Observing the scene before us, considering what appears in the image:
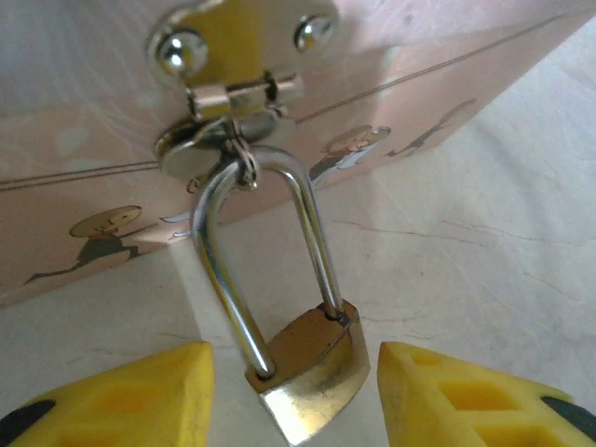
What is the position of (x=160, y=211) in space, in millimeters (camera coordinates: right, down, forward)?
(-27, -3, 75)

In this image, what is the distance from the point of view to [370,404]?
10.5 centimetres

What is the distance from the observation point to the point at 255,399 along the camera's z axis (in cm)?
9.6

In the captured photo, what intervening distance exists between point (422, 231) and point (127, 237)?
0.10 meters

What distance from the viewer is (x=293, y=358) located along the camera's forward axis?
8.0 centimetres

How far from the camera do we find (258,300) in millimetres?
106

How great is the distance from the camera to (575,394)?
129 mm

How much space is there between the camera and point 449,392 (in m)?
0.07

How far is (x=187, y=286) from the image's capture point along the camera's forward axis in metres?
0.10

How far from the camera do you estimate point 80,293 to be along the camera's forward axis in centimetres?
9.3

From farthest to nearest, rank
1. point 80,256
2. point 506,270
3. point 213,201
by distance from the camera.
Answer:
point 506,270 → point 80,256 → point 213,201

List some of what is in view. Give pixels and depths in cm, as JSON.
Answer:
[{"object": "brass padlock", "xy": [312, 365], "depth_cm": 7.8}, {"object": "pink tin", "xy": [84, 186], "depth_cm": 5.1}]

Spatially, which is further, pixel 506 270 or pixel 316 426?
pixel 506 270

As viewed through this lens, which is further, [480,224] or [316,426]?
[480,224]

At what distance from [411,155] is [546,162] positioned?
8.0 centimetres

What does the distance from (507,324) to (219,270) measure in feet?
0.39

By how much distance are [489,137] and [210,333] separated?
149mm

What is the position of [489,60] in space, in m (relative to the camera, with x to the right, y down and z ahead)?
(0.046, -0.038, 0.084)
